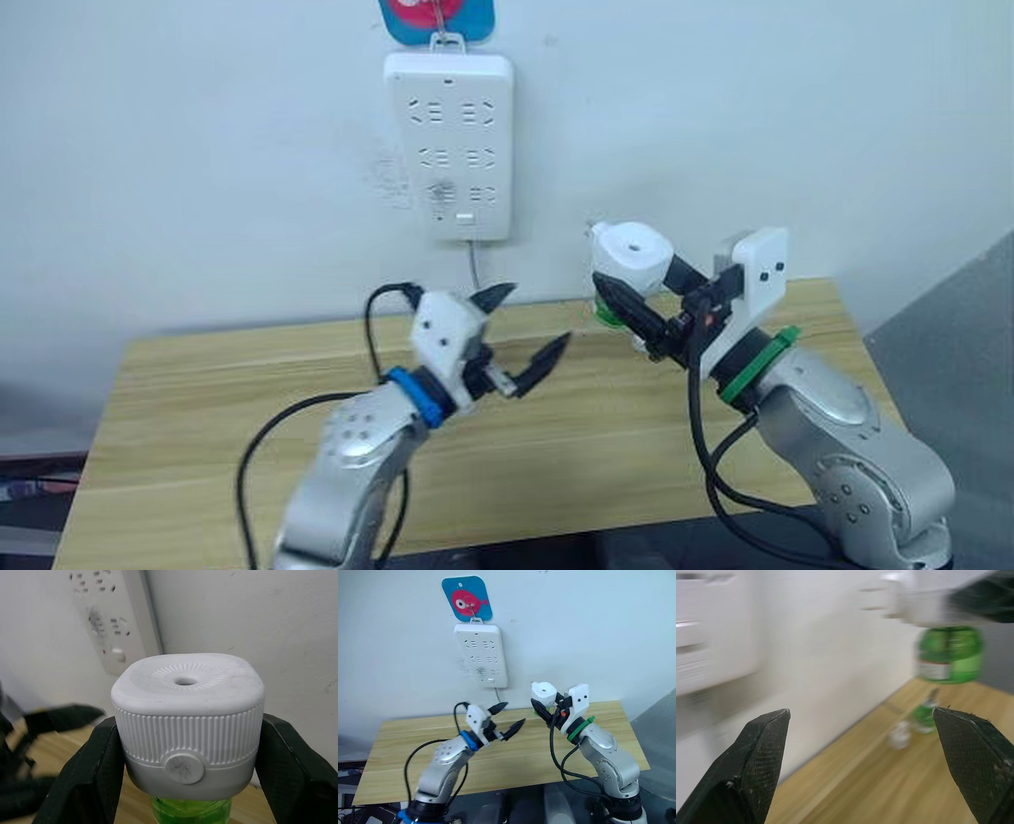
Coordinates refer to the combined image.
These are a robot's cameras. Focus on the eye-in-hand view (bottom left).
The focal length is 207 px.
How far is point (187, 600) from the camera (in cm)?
19.8
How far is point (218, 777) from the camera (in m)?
0.070
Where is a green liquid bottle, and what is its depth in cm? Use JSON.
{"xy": [191, 810], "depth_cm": 8.1}
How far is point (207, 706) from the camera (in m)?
0.061
